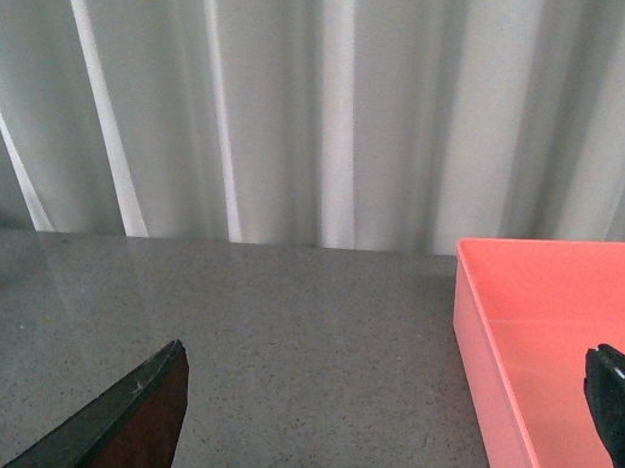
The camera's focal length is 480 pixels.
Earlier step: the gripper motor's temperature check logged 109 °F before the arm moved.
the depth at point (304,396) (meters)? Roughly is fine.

0.44m

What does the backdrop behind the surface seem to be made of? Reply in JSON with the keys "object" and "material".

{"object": "curtain", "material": "fabric"}

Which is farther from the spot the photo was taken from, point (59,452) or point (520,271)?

point (520,271)

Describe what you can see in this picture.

A pinkish-orange open bin sits at the right on a speckled grey surface with a pale curtain behind it, and dark gripper fingers show at the lower left and right edges.

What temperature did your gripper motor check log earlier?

109 °F

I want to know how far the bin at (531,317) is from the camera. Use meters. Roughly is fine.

0.53m

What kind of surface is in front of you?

It is a smooth grey speckled surface, like a stone countertop.

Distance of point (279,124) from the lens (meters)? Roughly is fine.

0.64m

